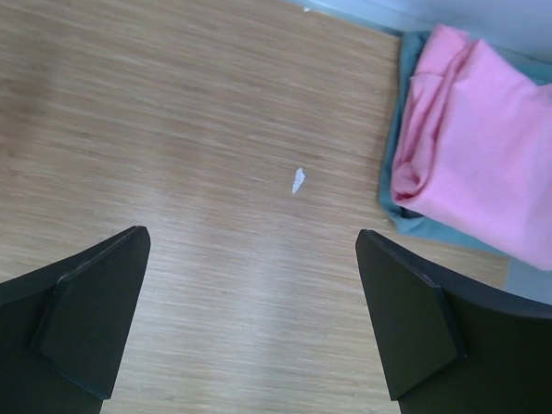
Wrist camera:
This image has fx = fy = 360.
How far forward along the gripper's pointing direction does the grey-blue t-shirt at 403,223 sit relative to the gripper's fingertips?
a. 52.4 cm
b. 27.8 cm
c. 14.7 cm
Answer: c. 14.7 cm
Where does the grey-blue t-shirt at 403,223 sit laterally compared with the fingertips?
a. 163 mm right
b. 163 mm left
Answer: a. 163 mm right
